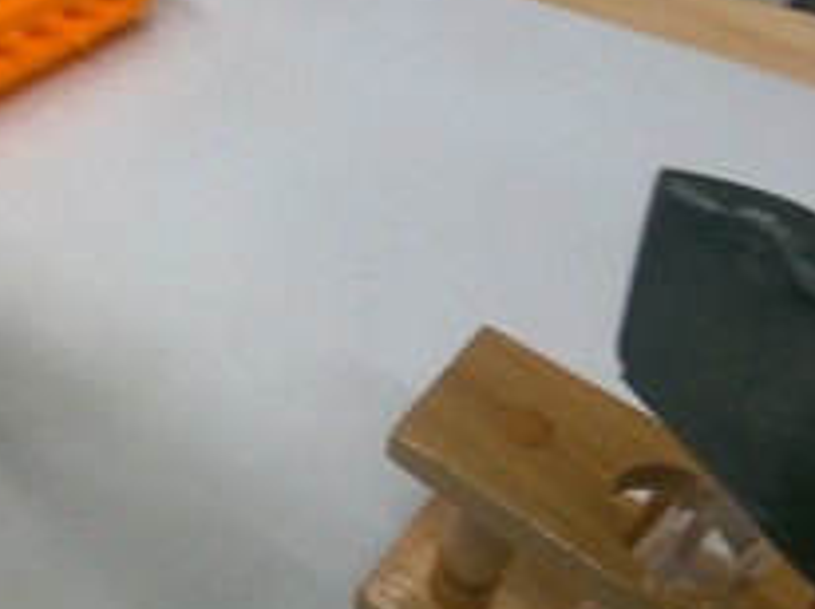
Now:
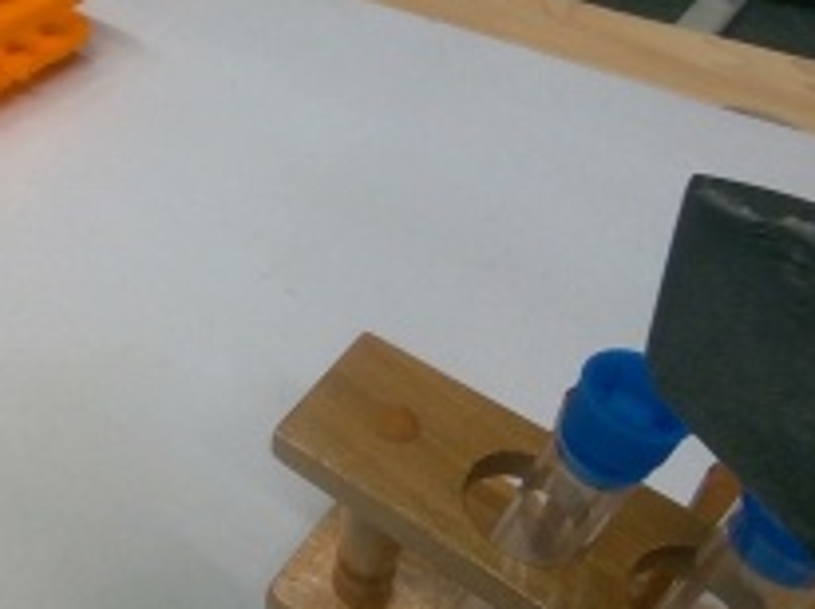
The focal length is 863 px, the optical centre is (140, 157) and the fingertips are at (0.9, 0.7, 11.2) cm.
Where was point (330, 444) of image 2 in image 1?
[456, 449]
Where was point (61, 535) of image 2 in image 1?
[133, 525]
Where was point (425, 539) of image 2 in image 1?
[564, 556]
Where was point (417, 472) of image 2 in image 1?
[553, 483]
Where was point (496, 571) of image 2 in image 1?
[639, 590]
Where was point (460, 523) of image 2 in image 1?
[604, 541]
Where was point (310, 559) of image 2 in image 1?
[403, 561]
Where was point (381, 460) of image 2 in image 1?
[513, 468]
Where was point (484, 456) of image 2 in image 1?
[630, 468]
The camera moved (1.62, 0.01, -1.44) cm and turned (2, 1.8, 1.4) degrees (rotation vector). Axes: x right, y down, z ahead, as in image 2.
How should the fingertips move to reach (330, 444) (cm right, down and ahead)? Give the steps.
Match in image 1: (456, 449)
Lens distortion: small
With the camera's turn undone = (456, 449) rotated by (-2, -1.8, -1.4) degrees = (437, 472)
Disparity in x = 437 - 330 = 107 px
Pixels from centre = 437 - 140 = 297 px
Depth = (focal length * move right - pixels from centre * move ahead) / disparity = (863 * 1.62 - 297 * (-1.44)) / 107 = (1398.06 - (-427.68)) / 107 = 1825.74 / 107 = 17.1 cm
Right of the camera = (x - centre x) * depth / focal length = (330 - 140) * 17.1 / 863 = 3.8 cm
Down from the camera = (y - centre y) * depth / focal length = (444 - 157) * 17.1 / 863 = 5.7 cm
Offset = (right, down, depth) - fingertips = (3.8, 5.7, 17.1) - (0.9, 0.7, 11.2) = (2.9, 5.0, 5.9) cm
Would the fingertips close on that exact spot? no
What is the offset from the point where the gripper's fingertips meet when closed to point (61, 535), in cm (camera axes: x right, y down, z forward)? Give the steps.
Match in image 1: (133, 525)
Lens distortion: small
With the camera's turn undone = (133, 525) rotated by (-2, -1.8, -1.4) degrees = (115, 562)
Disparity in x = 115 - 61 = 54 px
Pixels from centre = 115 - 140 = -25 px
Depth = (focal length * move right - pixels from centre * move ahead) / disparity = (863 * 1.62 - (-25) * (-1.44)) / 54 = (1398.06 - 36) / 54 = 1362.06 / 54 = 25.2 cm
Right of the camera = (x - centre x) * depth / focal length = (61 - 140) * 25.2 / 863 = -2.3 cm
Down from the camera = (y - centre y) * depth / focal length = (535 - 157) * 25.2 / 863 = 11.0 cm
Offset = (right, down, depth) - fingertips = (-2.3, 11.0, 25.2) - (0.9, 0.7, 11.2) = (-3.2, 10.3, 14.0) cm
Would the fingertips close on that exact spot? no
